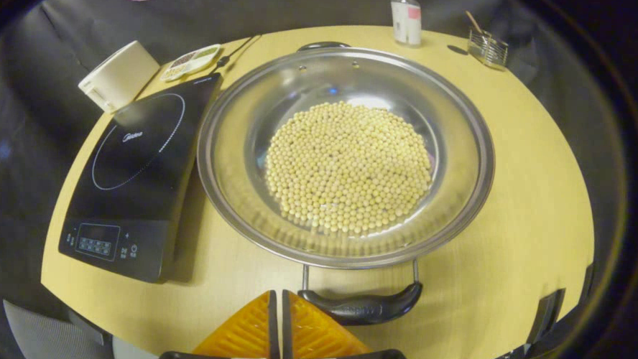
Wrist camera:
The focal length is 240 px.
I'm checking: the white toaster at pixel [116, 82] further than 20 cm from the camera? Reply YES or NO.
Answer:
YES
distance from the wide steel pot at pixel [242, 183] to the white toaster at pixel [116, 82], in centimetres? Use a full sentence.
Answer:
The real-world distance between the wide steel pot at pixel [242, 183] and the white toaster at pixel [116, 82] is approximately 52.1 cm.
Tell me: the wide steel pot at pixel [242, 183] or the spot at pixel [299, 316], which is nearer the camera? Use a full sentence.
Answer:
Of the wide steel pot at pixel [242, 183] and the spot at pixel [299, 316], nearest the camera position is the spot at pixel [299, 316].
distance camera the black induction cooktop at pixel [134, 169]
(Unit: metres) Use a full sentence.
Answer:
The black induction cooktop at pixel [134, 169] sits 0.217 m from the camera.
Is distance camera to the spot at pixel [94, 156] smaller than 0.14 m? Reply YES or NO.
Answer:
NO
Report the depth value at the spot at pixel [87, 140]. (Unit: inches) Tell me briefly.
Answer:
The spot at pixel [87, 140] sits 15.1 in from the camera.
